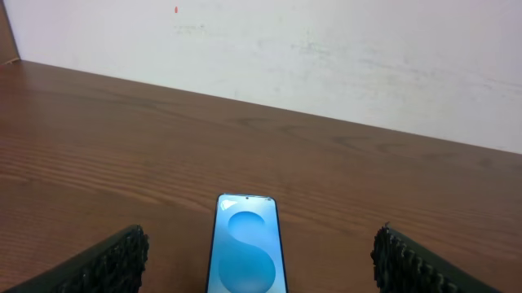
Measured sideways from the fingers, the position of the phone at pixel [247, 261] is 1.5 cm left.
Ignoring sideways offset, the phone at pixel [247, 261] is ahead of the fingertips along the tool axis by 11.8 cm.
